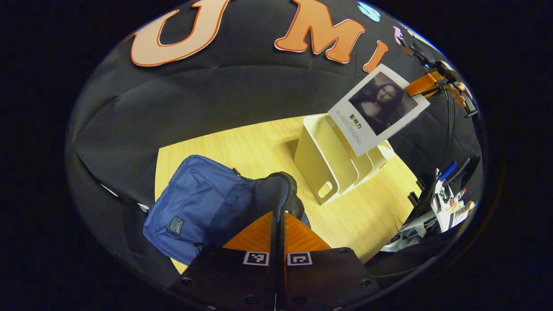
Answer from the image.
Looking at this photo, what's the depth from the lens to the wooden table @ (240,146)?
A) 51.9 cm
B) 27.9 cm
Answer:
A
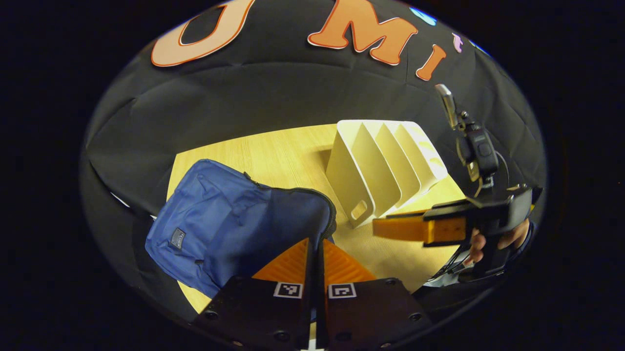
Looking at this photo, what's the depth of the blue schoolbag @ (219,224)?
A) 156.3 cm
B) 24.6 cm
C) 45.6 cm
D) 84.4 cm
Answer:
B
